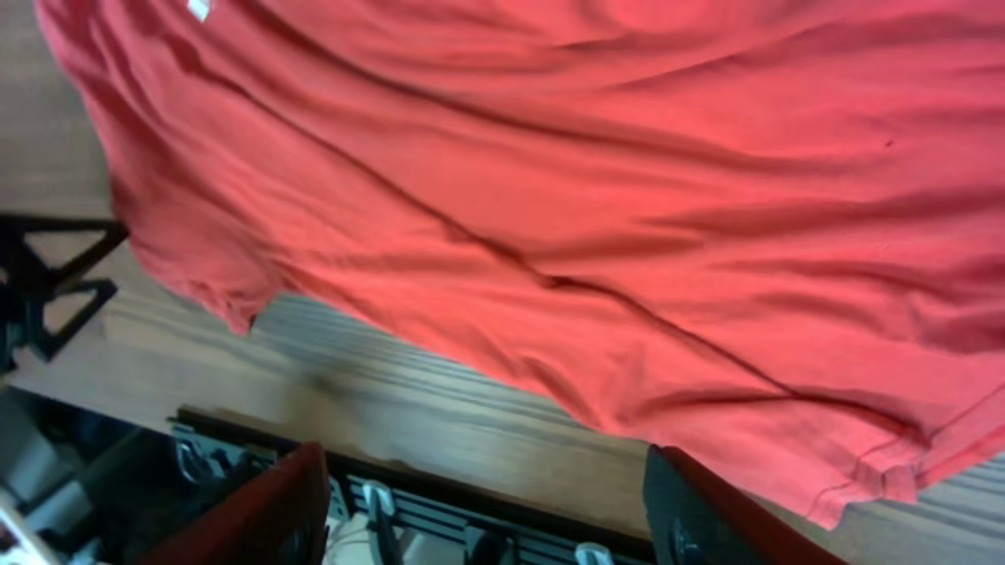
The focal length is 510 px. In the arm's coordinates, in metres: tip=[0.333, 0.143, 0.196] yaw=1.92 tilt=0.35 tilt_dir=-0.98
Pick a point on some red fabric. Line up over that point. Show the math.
Red fabric: pixel (647, 198)
Going straight down, the gripper lands at: (633, 166)
Error right in the image ≈ 0.010 m
Error up in the image ≈ -0.016 m
Image right, in the arm's axes = (cos(yaw), sin(yaw)) = (cos(1.92), sin(1.92)) = (-0.342, 0.940)
Image up, in the arm's axes = (-sin(yaw), cos(yaw)) = (-0.940, -0.342)
Move = error right × image right + error up × image up = 0.010 × (-0.342, 0.940) + (-0.016) × (-0.940, -0.342) = (0.012, 0.015) m
New position = tip + move = (0.333, 0.143) + (0.012, 0.015) = (0.345, 0.158) m
Length of the move = √(0.012² + 0.015²) = 0.019 m
Lined up before the move (within 0.02 m)? 0.019 < 0.02, so yes
